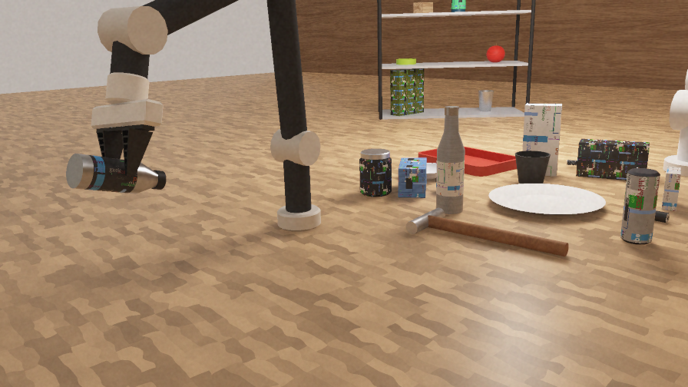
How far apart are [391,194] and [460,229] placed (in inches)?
13.00

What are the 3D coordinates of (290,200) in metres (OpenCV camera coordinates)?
(-0.110, 0.015, 1.171)

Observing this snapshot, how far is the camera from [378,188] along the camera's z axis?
4.552 ft

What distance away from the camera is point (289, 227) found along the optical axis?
116.6 centimetres

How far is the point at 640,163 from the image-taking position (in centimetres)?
146.0

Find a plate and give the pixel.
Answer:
[547,199]

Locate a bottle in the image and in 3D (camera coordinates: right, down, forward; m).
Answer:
(110,175), at (-0.332, -0.026, 0.812)

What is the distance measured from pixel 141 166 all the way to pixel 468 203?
761mm

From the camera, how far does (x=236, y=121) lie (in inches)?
106.16

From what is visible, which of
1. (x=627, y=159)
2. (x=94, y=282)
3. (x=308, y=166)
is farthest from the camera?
(x=627, y=159)

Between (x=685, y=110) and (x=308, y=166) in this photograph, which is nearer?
(x=308, y=166)

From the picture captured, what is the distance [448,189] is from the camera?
123.9cm

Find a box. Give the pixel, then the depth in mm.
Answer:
(671, 188), 1222 mm

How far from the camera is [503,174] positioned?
5.181 feet

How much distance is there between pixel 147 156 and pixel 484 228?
1.302 m

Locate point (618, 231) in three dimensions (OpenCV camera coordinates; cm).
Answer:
(53.8, 7.5, 111.9)

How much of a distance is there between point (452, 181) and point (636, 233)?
14.53 inches

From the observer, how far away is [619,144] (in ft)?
4.831

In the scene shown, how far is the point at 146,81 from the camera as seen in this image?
2.788 ft
